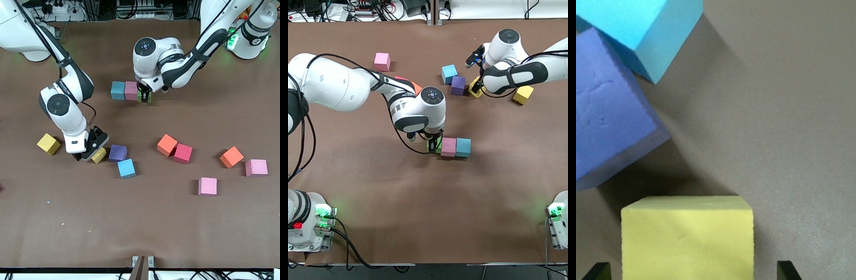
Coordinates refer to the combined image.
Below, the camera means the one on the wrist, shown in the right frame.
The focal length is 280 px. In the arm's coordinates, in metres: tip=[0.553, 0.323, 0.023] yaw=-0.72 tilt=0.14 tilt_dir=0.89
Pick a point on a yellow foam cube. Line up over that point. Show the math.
Yellow foam cube: pixel (688, 263)
Spot straight below the gripper: (694, 265)
Offset right in the image ≈ 0.000 m
Offset up in the image ≈ 0.014 m
Image right, in the arm's axes = (cos(yaw), sin(yaw)) = (cos(-0.72), sin(-0.72)) = (0.752, -0.659)
Image up, in the arm's axes = (-sin(yaw), cos(yaw)) = (0.659, 0.752)
Move = offset right · image right + offset up · image up = 0.000 · (0.752, -0.659) + 0.014 · (0.659, 0.752) = (0.009, 0.011) m
New position = tip + move = (0.553, 0.323) + (0.009, 0.011) = (0.562, 0.334) m
Length of the move = √(0.009² + 0.011²) = 0.014 m
Lined up to begin with (within 0.02 m)? 0.014 < 0.02, so yes
